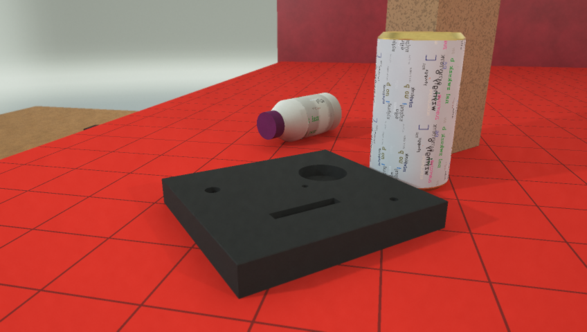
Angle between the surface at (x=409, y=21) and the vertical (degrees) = 0
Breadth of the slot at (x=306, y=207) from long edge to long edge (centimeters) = 0.8
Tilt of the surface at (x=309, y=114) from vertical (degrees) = 22
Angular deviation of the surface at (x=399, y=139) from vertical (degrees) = 0
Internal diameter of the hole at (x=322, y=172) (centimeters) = 3.8
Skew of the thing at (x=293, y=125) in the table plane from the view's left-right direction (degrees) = 47
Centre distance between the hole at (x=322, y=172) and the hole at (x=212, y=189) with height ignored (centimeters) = 8.6
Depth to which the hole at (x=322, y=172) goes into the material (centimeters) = 1.0
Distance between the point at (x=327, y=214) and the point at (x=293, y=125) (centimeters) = 21.7
